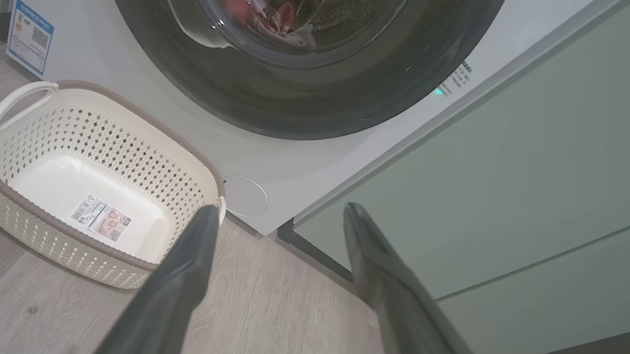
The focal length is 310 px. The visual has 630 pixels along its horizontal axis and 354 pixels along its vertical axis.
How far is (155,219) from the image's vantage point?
589 mm

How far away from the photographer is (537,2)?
0.41 meters

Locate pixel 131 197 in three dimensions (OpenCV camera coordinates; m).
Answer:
(-0.352, 0.038, 0.578)

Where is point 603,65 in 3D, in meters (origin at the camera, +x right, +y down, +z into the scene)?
(0.397, -0.153, 0.454)

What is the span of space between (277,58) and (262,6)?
12.0cm

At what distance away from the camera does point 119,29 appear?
1.574 feet

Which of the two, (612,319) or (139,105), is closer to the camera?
(139,105)

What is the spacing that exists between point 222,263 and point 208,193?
179 mm

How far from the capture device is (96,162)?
55.5 cm

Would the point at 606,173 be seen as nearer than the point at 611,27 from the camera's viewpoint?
No

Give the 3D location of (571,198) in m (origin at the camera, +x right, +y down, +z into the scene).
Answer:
(0.468, 0.040, 0.595)

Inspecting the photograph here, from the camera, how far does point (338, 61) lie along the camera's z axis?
0.48 meters

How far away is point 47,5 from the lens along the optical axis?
468 mm

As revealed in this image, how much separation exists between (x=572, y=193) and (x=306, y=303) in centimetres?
58.4

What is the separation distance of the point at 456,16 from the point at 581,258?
0.61 metres

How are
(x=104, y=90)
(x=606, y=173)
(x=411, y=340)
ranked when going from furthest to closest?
(x=606, y=173) > (x=104, y=90) > (x=411, y=340)

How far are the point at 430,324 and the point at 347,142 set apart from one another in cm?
50.0

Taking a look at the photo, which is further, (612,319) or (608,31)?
(612,319)

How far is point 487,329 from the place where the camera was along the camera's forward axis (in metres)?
0.89

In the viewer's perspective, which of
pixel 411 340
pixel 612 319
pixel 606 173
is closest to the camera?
pixel 411 340

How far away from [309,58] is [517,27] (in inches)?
10.92

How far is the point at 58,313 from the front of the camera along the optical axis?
399mm

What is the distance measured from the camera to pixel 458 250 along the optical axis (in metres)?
0.71
